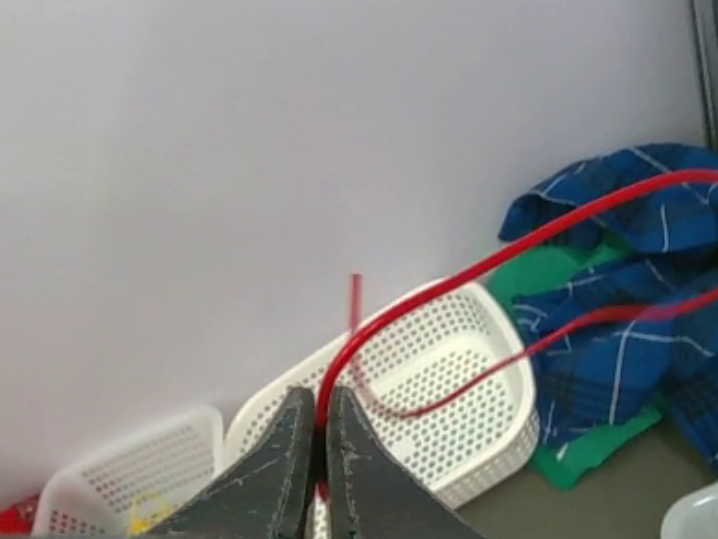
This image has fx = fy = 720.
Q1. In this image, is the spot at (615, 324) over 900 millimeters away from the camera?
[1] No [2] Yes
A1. 1

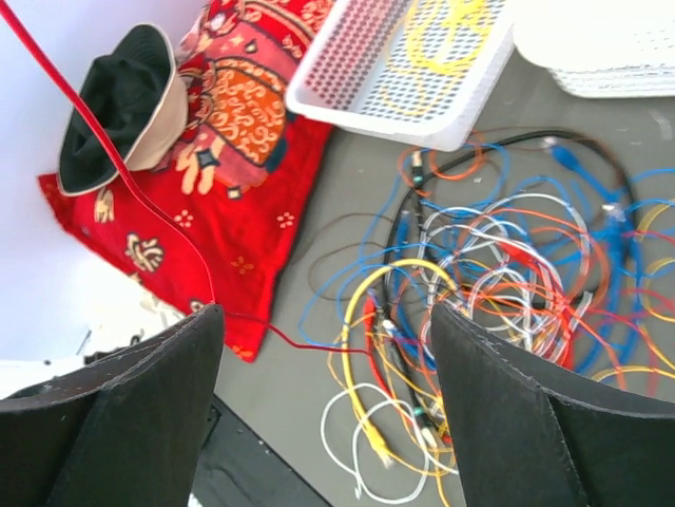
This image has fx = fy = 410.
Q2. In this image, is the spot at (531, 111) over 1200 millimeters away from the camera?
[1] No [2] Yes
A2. 1

